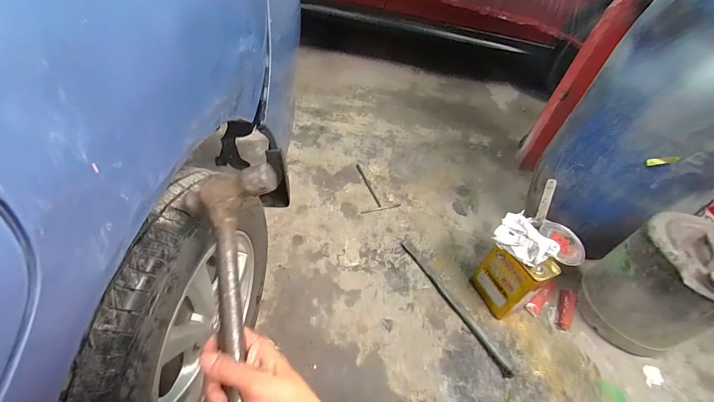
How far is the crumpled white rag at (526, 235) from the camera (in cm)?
100.2
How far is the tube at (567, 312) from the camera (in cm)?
117.1
